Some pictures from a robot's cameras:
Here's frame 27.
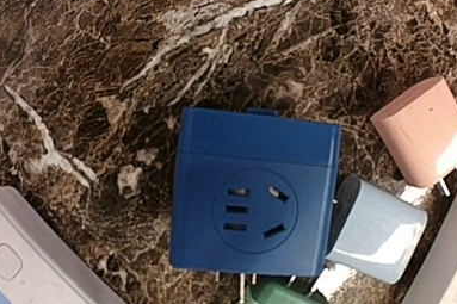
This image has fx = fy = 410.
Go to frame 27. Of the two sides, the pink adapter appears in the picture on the right.
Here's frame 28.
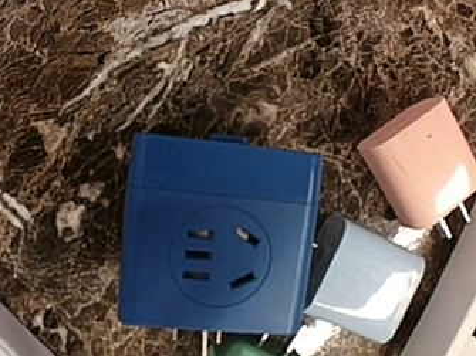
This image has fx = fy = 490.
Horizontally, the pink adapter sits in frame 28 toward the right.
